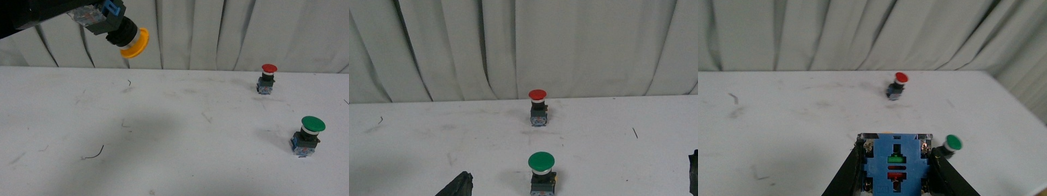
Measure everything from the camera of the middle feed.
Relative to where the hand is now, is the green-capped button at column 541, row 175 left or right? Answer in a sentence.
For alignment with the green-capped button at column 541, row 175, the direction of travel is left.
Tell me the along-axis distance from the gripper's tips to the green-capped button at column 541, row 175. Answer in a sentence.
Projected onto the approach axis, the distance from the fingertips to the green-capped button at column 541, row 175 comes to 215 millimeters.
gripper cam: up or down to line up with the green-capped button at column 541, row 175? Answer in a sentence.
In the camera picture, the jaws need to travel toward the green-capped button at column 541, row 175 by going down.
